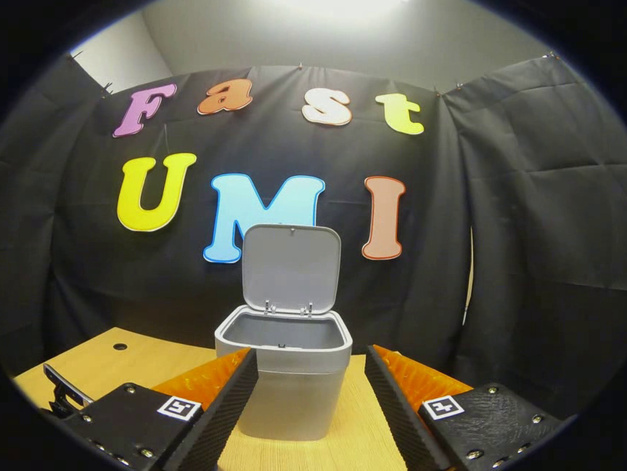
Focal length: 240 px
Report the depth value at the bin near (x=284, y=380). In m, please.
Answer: 0.257 meters
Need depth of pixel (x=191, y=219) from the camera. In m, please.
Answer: 0.631 meters
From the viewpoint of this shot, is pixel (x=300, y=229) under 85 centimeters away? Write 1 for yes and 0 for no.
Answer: 1
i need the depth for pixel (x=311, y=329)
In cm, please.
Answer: 43.6 centimeters
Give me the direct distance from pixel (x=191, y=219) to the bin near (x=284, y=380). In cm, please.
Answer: 57.1 centimeters
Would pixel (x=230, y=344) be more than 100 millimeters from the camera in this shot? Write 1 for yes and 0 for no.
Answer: 1
